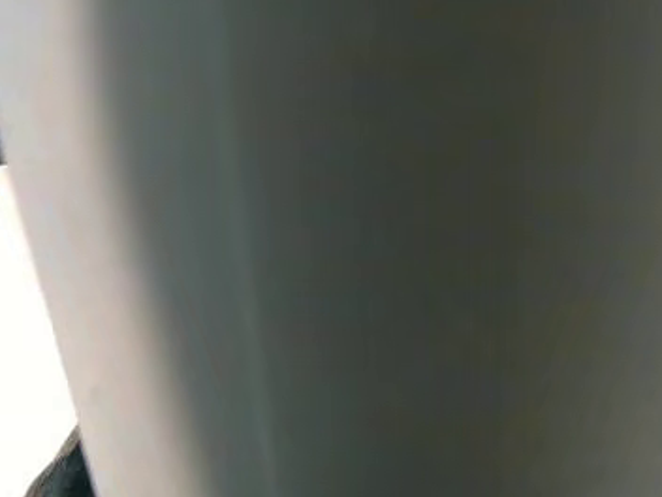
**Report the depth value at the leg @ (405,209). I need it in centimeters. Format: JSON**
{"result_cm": 4.6}

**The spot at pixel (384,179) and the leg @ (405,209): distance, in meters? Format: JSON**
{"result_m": 0.002}

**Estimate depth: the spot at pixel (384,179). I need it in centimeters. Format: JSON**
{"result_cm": 4.5}

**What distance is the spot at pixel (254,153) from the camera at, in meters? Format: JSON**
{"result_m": 0.045}

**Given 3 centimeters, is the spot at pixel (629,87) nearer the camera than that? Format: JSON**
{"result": false}

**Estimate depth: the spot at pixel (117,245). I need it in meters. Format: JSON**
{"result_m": 0.053}

